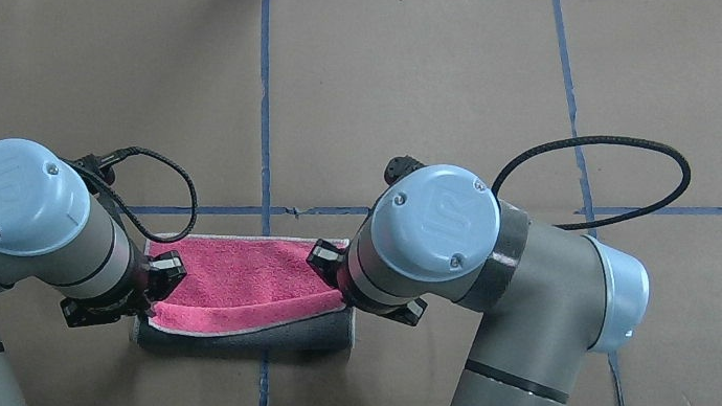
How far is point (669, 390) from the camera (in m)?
0.820
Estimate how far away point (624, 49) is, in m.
0.985
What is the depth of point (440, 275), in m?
0.489
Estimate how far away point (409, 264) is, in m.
0.487
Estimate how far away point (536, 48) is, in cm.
98.6
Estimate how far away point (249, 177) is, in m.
0.912
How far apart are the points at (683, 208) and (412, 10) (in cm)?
43.9
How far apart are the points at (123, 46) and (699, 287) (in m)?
0.785
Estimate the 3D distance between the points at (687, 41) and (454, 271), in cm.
74.3
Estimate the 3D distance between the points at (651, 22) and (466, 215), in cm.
72.6
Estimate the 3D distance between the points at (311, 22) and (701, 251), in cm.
57.6
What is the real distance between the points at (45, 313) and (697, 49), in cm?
91.5
